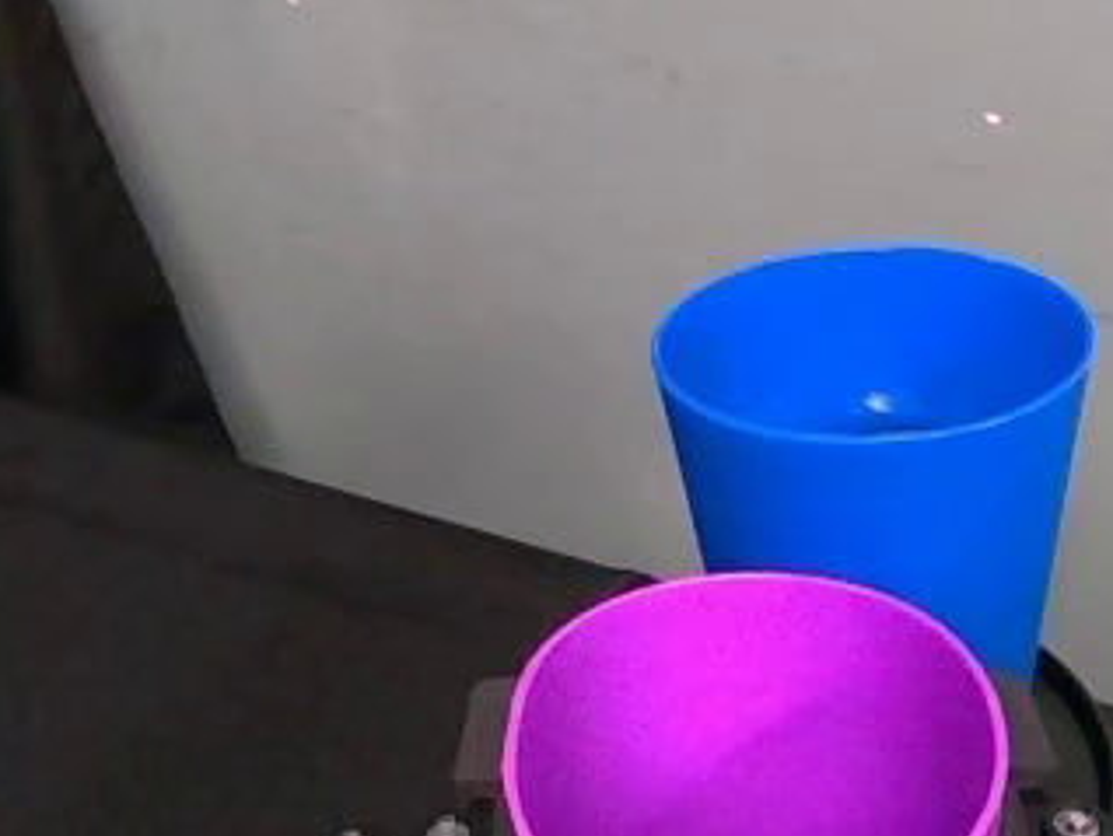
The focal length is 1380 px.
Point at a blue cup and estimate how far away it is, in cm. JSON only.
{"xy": [873, 400], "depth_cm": 22.9}
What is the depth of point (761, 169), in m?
0.667
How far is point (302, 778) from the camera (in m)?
0.374
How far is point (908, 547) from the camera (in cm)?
18.8
